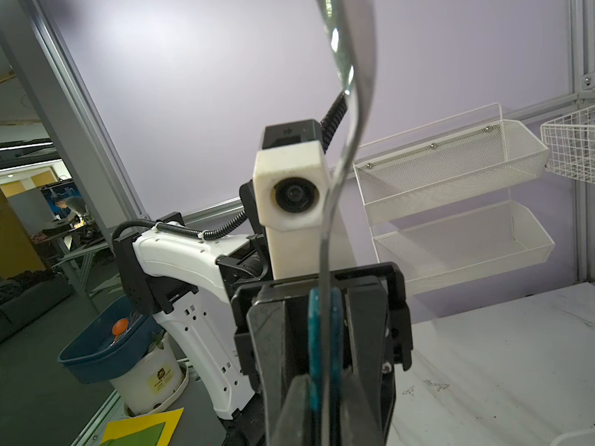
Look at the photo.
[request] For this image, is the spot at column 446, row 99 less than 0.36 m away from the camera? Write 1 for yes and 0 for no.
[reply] 0
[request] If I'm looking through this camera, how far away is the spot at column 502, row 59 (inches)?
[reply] 22.2 in
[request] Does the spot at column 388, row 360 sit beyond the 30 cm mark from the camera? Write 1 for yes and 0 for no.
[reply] 0
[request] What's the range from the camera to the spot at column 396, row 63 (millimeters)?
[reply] 595 mm
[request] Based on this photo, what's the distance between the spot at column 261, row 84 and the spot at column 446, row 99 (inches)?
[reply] 15.5 in
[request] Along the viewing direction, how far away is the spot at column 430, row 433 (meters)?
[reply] 0.490 m
